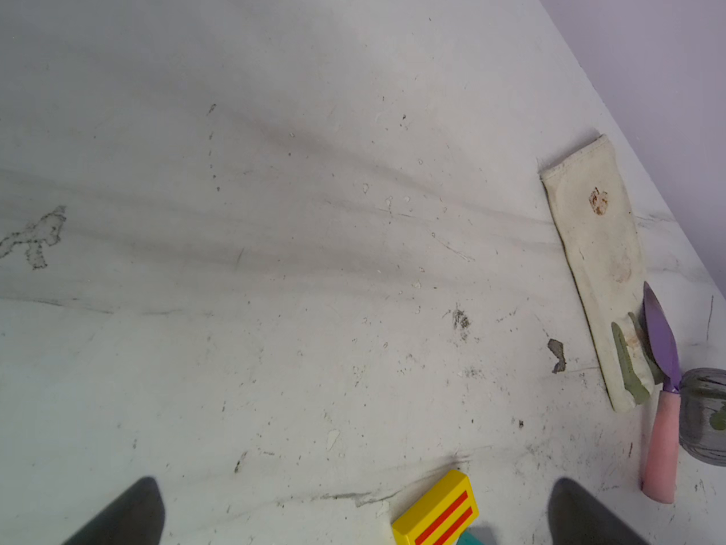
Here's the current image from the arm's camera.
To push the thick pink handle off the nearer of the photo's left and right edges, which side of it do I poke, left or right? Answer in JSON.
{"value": "left"}
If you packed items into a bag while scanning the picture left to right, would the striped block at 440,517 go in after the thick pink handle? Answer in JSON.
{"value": "no"}
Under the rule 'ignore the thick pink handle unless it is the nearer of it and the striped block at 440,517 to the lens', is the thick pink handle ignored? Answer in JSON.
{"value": "yes"}
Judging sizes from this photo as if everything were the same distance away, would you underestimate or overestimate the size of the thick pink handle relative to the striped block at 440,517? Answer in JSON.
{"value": "underestimate"}
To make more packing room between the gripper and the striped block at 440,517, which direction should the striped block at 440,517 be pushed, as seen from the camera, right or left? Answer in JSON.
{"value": "right"}
